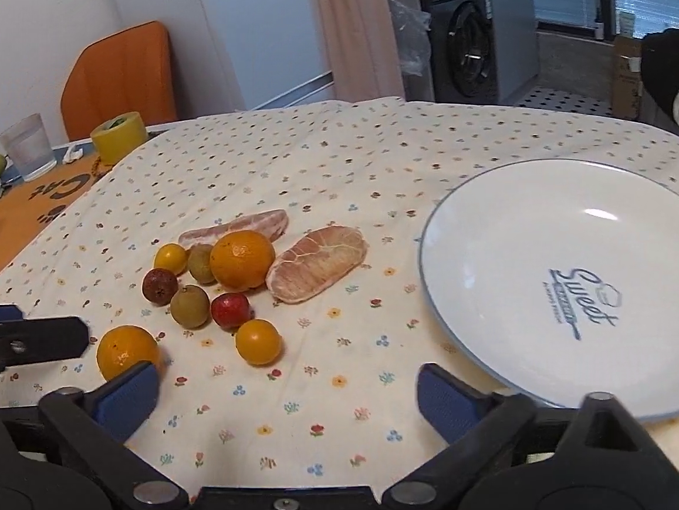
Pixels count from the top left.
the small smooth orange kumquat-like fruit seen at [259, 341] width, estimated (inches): 1.1
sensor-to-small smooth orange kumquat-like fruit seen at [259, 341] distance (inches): 9.5
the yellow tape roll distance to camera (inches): 22.6
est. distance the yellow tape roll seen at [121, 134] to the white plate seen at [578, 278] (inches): 22.6
